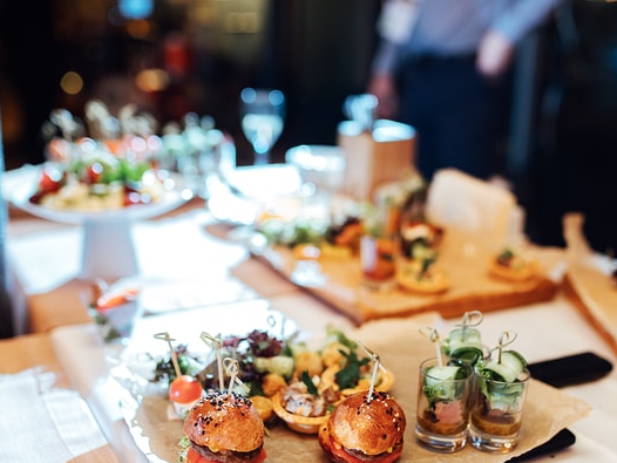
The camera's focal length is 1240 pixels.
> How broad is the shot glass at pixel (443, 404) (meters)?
Approximately 0.037 m
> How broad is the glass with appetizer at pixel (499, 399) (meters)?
Approximately 0.036 m
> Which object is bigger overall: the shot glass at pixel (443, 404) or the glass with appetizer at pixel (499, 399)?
The glass with appetizer
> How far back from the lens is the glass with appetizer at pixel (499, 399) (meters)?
Approximately 0.894 m
